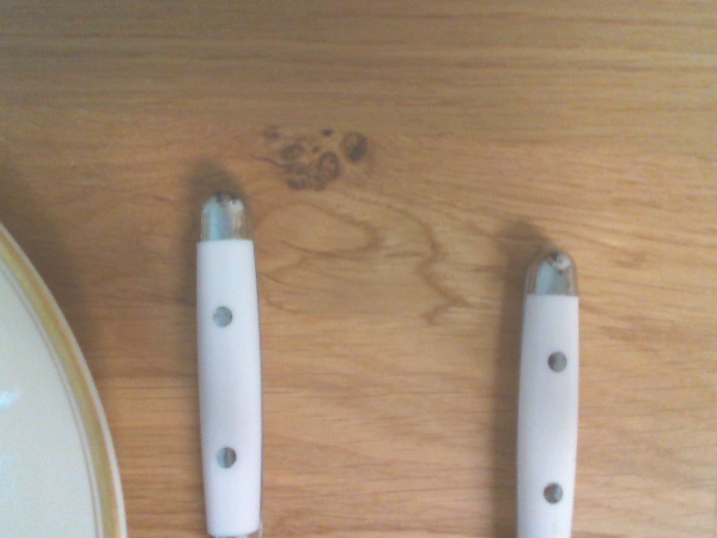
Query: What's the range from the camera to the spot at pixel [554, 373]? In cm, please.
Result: 17.7 centimeters, roughly.
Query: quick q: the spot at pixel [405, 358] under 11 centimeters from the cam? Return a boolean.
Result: False
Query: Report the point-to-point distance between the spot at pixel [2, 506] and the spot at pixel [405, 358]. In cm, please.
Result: Around 10.3 centimeters.
